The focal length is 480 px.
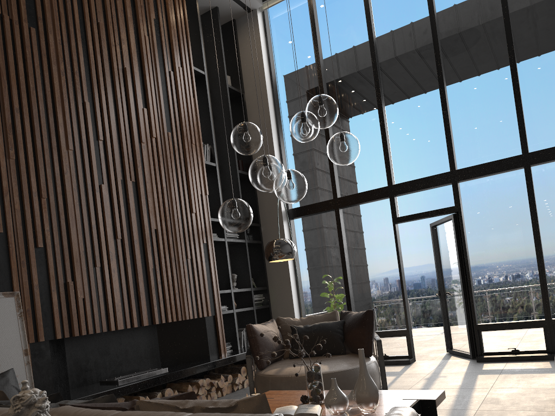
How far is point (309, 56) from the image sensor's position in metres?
7.91

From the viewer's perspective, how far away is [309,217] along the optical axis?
7.61 m

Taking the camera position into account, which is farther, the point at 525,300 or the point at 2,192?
the point at 525,300

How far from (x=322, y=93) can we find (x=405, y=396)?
5.42m

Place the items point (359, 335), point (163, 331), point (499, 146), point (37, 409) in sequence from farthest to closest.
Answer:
point (499, 146) → point (163, 331) → point (359, 335) → point (37, 409)

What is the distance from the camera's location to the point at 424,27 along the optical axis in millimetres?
6981

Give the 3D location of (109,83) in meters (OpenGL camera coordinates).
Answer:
(-1.82, 1.32, -5.44)

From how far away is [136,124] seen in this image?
5685mm

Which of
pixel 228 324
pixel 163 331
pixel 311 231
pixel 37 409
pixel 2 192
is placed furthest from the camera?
pixel 311 231

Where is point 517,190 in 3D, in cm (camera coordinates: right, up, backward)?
(302, 21, -610)

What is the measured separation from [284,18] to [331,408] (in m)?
6.90

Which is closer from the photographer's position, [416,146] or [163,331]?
[163,331]

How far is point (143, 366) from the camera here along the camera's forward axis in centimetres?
546

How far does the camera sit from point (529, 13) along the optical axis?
630 cm

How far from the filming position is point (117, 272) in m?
4.93

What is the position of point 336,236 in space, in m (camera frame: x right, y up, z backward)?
(0.90, -0.44, -7.34)

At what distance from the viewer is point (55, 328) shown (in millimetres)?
4183

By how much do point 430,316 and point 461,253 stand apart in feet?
16.6

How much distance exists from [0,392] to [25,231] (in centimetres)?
217

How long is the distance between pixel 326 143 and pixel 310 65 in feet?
4.30

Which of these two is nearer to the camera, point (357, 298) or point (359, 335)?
point (359, 335)

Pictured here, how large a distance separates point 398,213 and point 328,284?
151 centimetres

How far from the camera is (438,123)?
672 centimetres
